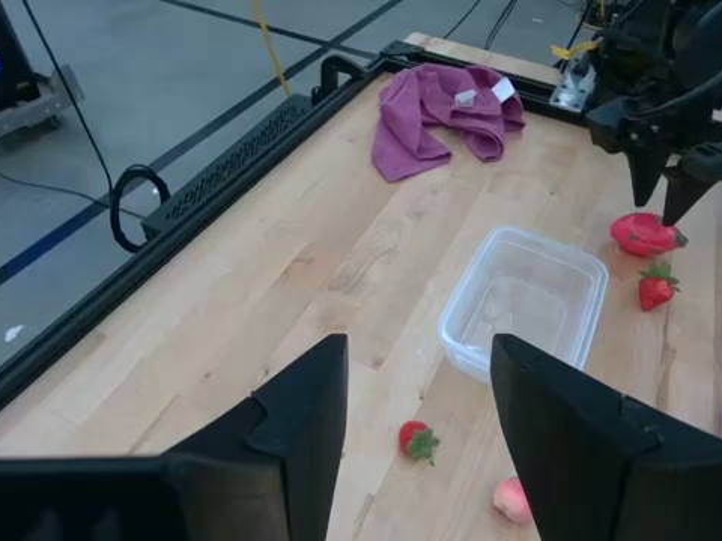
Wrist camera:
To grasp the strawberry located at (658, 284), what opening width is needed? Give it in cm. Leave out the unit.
3.5
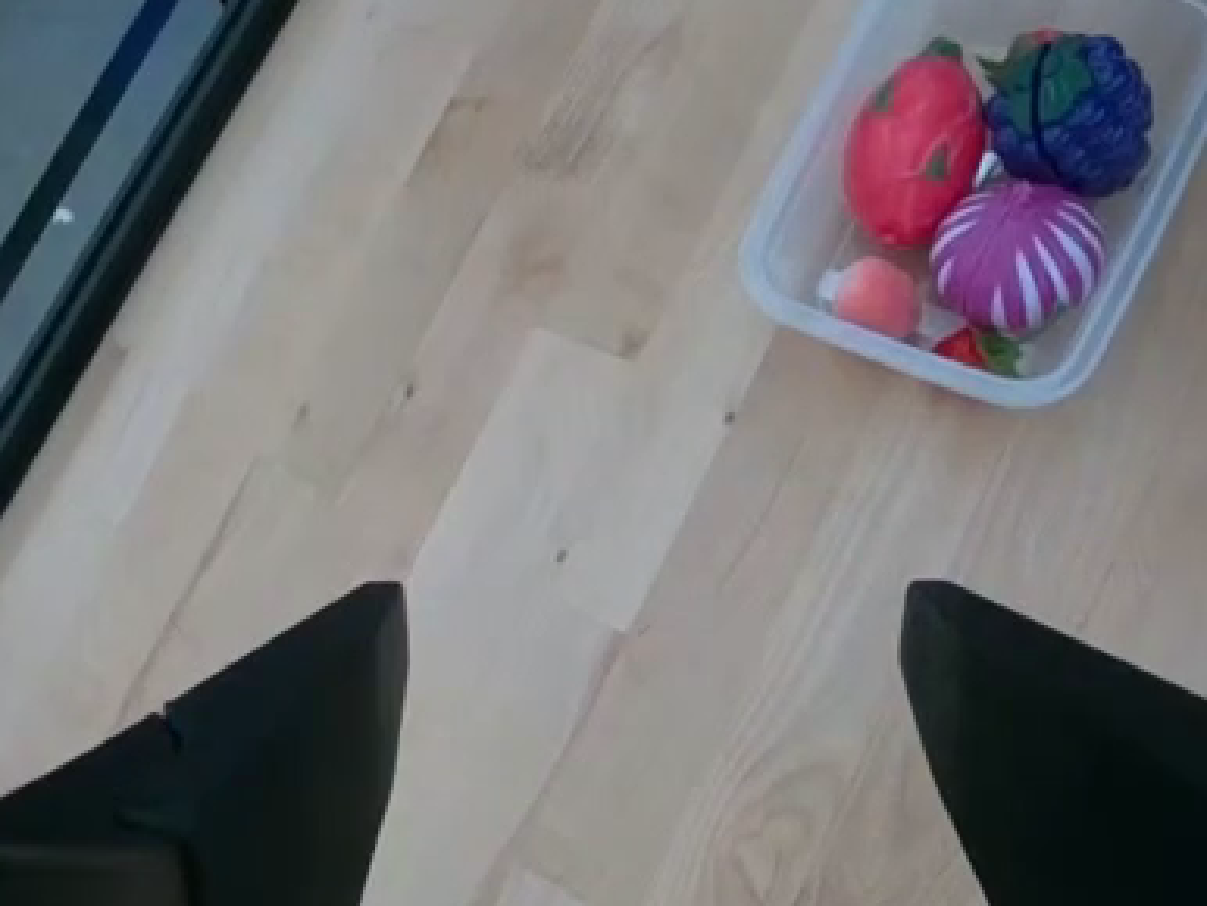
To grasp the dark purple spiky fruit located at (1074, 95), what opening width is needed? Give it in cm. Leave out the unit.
5.2
